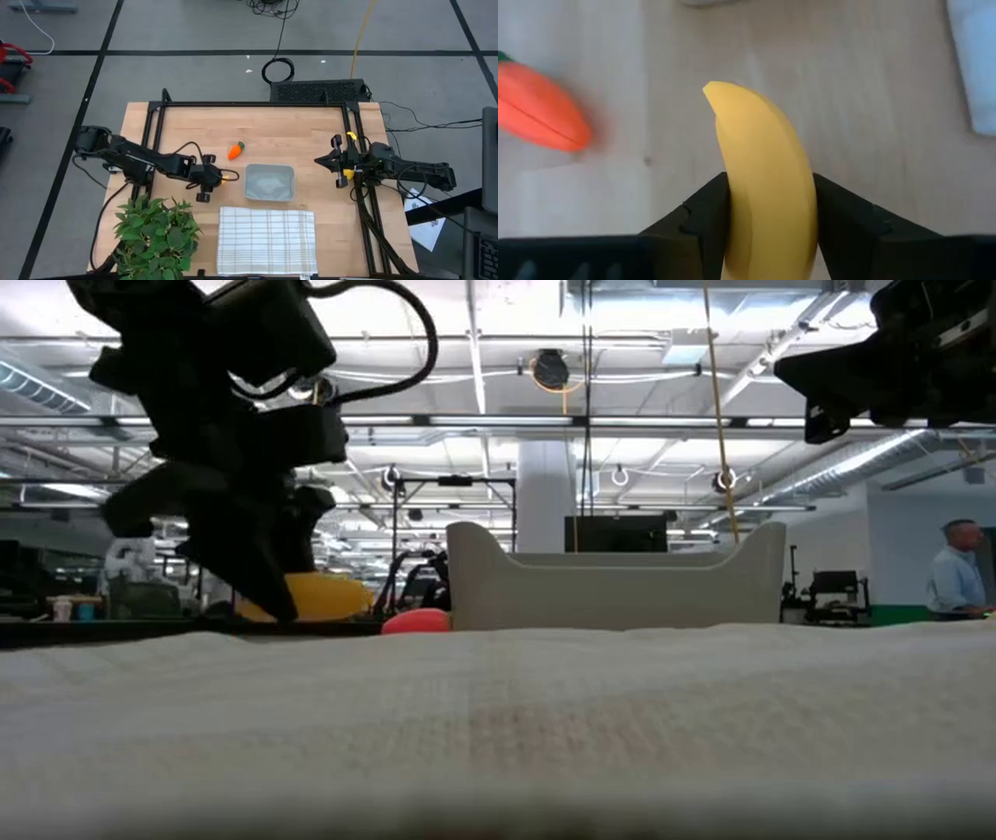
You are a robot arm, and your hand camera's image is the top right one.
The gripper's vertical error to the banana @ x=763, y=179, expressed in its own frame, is 2 cm up.
